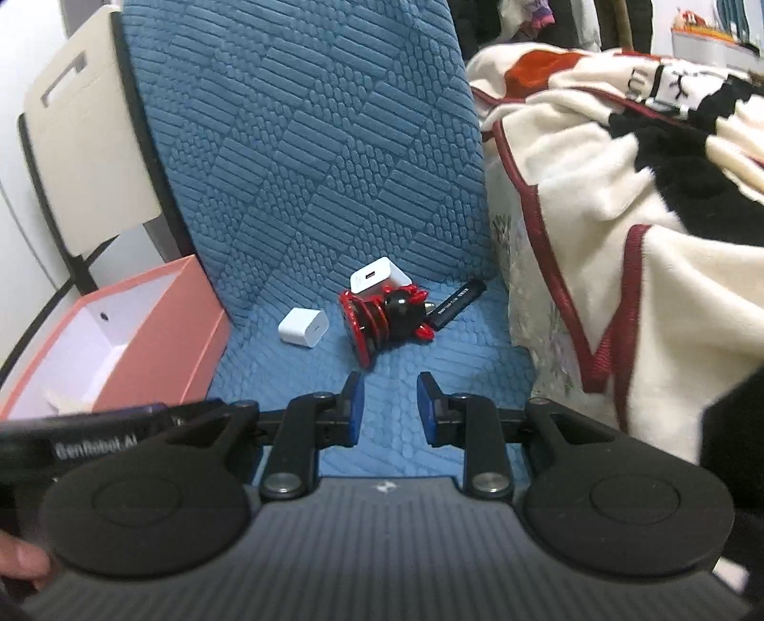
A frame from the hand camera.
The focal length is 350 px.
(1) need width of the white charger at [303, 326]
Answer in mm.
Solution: approximately 54 mm
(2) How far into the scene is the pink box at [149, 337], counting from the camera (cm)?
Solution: approximately 29.5 cm
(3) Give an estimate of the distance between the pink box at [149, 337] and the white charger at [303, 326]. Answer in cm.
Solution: approximately 17.6 cm
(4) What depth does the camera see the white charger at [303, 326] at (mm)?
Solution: approximately 387 mm
